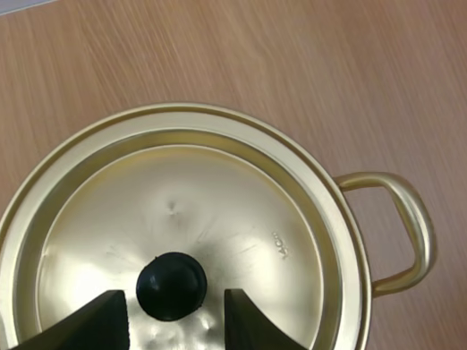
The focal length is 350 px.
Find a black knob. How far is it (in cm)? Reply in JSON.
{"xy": [172, 284], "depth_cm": 12.9}
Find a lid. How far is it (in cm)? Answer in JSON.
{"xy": [199, 183], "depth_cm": 16.2}
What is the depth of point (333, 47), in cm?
24.1
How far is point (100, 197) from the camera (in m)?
0.160
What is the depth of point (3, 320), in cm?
15.1
